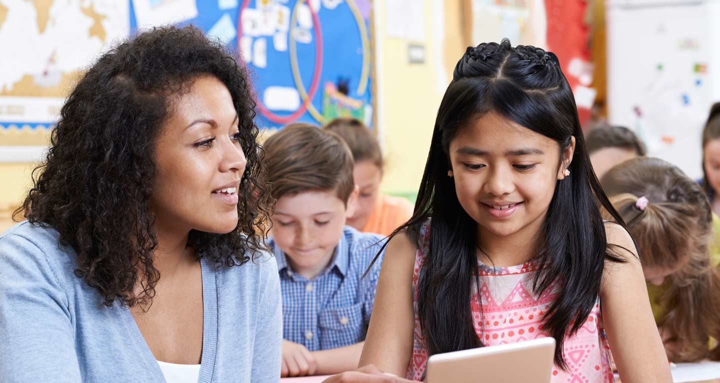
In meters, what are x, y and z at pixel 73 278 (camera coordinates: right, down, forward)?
(-0.40, 0.12, 1.07)

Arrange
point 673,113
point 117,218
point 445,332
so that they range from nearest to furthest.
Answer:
point 117,218 → point 445,332 → point 673,113

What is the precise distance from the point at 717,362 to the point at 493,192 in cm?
95

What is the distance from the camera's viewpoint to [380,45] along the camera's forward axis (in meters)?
3.89

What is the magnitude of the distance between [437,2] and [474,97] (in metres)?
3.14

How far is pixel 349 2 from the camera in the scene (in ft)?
12.3

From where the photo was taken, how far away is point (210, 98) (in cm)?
113

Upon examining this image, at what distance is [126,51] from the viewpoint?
1.13 meters

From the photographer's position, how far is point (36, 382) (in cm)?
93

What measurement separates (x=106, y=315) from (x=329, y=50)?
276 cm

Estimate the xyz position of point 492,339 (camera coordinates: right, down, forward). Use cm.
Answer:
(23, 25, 132)

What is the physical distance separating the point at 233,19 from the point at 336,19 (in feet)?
2.03

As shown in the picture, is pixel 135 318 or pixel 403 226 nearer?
pixel 135 318

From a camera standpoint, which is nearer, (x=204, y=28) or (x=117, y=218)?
(x=117, y=218)

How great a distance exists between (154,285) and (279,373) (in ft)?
0.98

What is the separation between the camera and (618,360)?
1.23 m

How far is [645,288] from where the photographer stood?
49.5 inches

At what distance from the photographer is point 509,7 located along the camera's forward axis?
14.8 ft

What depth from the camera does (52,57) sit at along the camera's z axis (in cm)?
264

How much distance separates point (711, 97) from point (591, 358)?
13.4ft

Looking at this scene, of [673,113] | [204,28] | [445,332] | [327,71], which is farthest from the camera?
[673,113]

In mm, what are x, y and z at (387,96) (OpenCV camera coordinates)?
(142, -488, 3965)
